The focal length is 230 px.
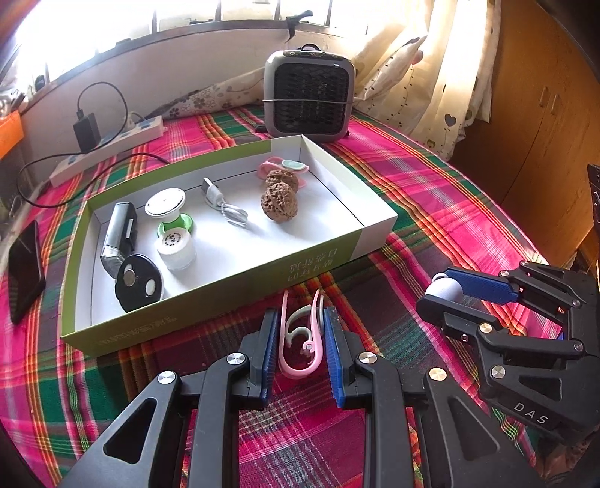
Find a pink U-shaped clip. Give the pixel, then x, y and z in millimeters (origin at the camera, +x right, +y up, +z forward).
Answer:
(300,338), at (0, -48, 127)

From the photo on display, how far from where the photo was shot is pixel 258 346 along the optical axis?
86mm

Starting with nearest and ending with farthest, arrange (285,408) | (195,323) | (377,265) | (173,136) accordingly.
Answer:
(285,408) < (195,323) < (377,265) < (173,136)

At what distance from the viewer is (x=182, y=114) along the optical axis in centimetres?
37.1

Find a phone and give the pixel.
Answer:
[24,270]

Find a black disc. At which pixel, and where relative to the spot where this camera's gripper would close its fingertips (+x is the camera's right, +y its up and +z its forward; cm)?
(138, 282), offset (-10.2, 1.8, -1.0)

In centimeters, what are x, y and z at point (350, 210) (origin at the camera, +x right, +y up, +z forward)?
(4.6, 4.1, 20.5)

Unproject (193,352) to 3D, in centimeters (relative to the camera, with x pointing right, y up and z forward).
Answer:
(-6.3, -5.8, 11.9)

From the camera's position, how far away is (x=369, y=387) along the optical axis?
0.067 m

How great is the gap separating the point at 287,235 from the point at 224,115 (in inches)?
14.09

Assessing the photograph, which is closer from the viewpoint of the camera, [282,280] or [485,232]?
[282,280]

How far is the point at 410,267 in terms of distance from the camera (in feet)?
0.567

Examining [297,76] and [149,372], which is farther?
[297,76]

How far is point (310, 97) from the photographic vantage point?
245 millimetres

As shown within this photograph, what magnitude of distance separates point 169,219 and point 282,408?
15.0 cm

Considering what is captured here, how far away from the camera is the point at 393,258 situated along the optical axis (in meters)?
0.176

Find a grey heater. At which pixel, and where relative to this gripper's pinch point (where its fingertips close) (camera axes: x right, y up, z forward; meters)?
[309,101], offset (0.012, 0.232, 0.118)

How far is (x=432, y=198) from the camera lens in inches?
9.58

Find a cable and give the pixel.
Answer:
(224, 207)

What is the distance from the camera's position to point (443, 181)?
28.0 centimetres

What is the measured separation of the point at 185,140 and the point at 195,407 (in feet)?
1.169

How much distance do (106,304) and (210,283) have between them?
10.5 centimetres

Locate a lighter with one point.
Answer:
[118, 236]
